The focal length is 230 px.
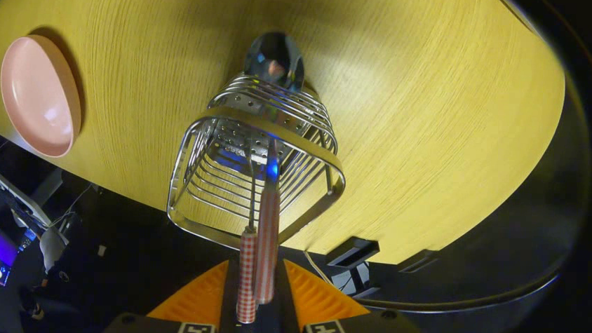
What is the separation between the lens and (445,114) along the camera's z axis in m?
0.17

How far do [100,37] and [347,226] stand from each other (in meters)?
0.38

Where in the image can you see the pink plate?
[40, 94]

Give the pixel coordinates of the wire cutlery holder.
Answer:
[256,158]

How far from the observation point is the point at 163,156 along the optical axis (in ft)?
0.73

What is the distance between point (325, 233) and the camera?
0.30 m

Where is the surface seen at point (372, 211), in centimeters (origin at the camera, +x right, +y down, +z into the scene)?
(9.5, 6.0, 26.4)

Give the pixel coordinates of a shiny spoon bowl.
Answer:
[274,59]

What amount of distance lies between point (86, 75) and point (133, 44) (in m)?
0.08

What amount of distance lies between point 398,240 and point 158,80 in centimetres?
38.0

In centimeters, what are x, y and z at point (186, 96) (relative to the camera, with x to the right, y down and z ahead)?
(-9.2, -7.2, 17.6)

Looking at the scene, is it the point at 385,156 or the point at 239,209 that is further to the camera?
the point at 239,209

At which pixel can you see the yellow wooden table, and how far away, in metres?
(419, 89), 0.161 metres

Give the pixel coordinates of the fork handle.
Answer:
(245, 277)

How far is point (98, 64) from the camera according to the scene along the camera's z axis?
0.467 ft

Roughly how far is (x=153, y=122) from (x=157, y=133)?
0.60 inches

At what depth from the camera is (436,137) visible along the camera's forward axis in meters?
0.19

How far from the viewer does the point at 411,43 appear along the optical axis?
0.14 metres

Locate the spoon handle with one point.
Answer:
(266, 243)

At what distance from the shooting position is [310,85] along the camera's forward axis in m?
0.17

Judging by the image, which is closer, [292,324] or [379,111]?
[292,324]

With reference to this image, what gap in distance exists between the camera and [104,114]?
0.603ft
